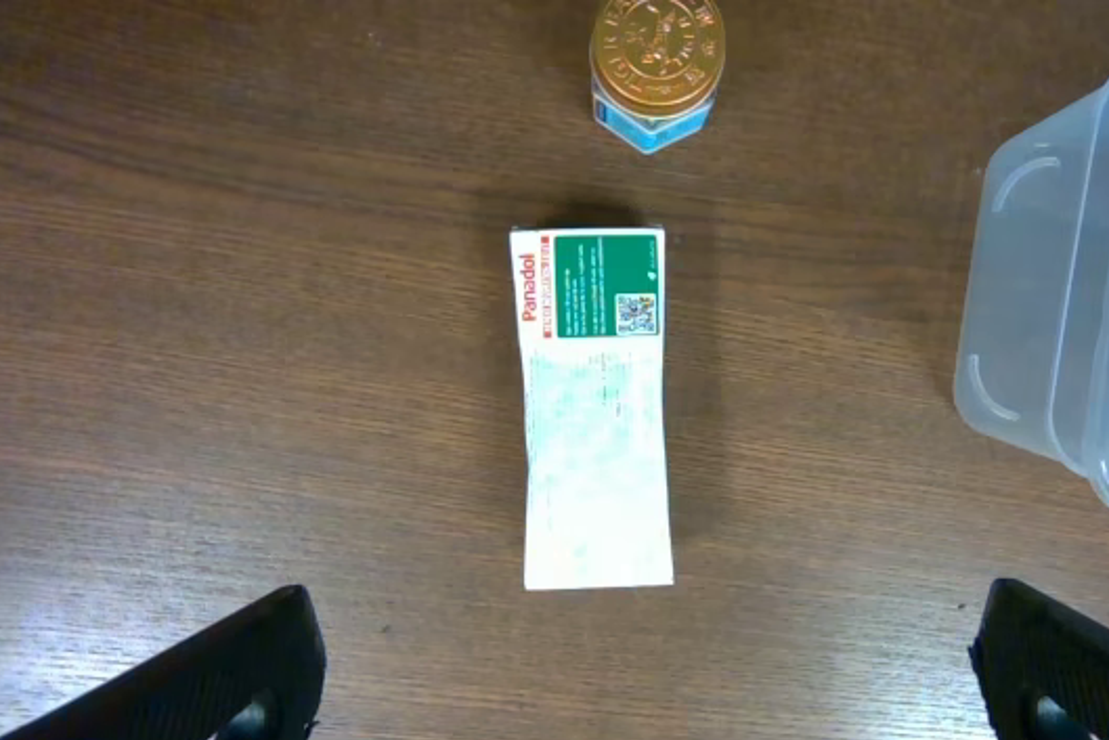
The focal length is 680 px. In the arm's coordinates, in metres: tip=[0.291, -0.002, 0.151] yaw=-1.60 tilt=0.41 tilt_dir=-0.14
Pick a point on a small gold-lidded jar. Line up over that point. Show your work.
Small gold-lidded jar: pixel (657, 45)
Spot straight below the gripper: (634, 462)
Error right in the picture: about 0.005 m
Error up in the picture: about 0.127 m
Picture right, in the arm's axes = (cos(yaw), sin(yaw)) = (cos(-1.60), sin(-1.60)) = (-0.029, -1.000)
Picture up, in the arm's axes = (-sin(yaw), cos(yaw)) = (1.000, -0.029)
Move = error right * picture right + error up * picture up = 0.005 * (-0.029, -1.000) + 0.127 * (1.000, -0.029) = (0.127, -0.009) m
New position = tip + move = (0.291, -0.002) + (0.127, -0.009) = (0.418, -0.011) m
Length of the move = sqrt(0.127^2 + (-0.009)^2) = 0.127 m
Lined up before the move (within 0.02 m)? 0.127 >= 0.02, so no
